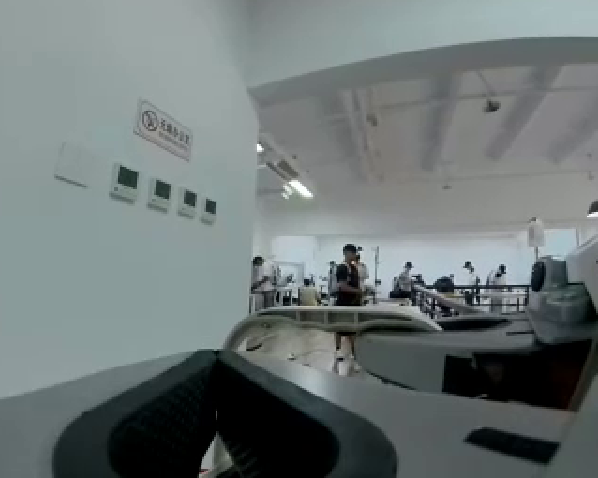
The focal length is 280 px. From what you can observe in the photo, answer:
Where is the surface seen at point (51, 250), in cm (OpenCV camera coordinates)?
(-50.3, 3.4, 43.9)

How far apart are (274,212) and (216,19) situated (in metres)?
4.34

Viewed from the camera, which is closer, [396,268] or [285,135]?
[285,135]

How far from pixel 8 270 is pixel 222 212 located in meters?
0.81

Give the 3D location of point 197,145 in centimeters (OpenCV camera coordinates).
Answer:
(-35.5, -34.3, 94.2)

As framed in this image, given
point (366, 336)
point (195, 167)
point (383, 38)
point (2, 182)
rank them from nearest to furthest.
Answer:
point (366, 336) < point (2, 182) < point (195, 167) < point (383, 38)

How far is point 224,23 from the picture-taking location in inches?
44.33

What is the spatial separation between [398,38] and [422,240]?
15.858 feet

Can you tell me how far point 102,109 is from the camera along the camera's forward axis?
1.783ft

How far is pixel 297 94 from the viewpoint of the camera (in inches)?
56.06

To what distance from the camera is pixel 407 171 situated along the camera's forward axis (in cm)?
521.8

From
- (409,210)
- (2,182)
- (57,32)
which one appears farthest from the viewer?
(409,210)

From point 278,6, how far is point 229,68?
60.3cm

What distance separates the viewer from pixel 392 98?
11.544 ft

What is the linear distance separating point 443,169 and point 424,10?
433.2 centimetres

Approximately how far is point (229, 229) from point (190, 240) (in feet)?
0.86

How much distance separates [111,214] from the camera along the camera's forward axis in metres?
0.59

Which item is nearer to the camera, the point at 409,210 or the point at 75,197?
the point at 75,197

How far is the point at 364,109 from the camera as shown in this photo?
12.288ft

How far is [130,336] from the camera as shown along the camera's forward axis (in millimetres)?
652

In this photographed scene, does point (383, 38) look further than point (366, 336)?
Yes

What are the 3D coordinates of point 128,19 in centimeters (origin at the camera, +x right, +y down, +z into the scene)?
(-46.3, -66.3, 59.0)

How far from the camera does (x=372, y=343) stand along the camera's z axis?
164 millimetres
